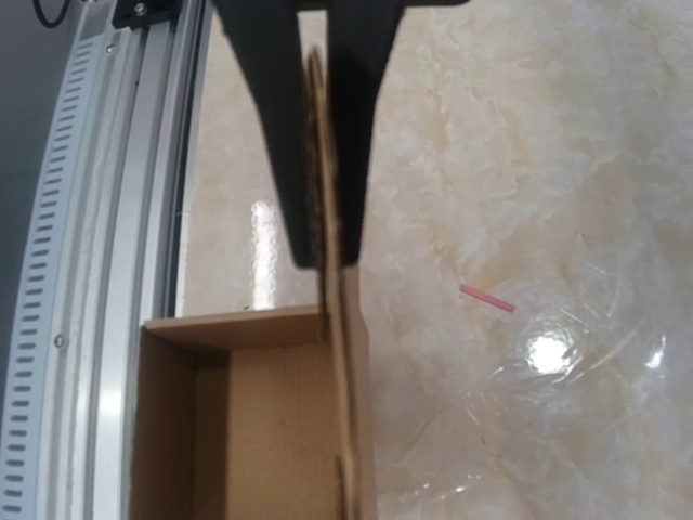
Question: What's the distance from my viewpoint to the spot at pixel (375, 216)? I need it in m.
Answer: I'd say 0.36 meters.

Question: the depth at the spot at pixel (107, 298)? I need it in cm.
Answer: The camera is 39 centimeters from the spot at pixel (107, 298).

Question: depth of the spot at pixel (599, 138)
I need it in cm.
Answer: The depth is 35 centimeters.

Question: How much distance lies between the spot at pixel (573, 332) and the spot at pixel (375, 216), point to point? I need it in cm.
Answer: It comes to 15 centimeters.

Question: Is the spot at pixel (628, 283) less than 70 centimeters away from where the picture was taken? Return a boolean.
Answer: True

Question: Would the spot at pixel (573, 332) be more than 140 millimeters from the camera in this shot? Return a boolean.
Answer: True

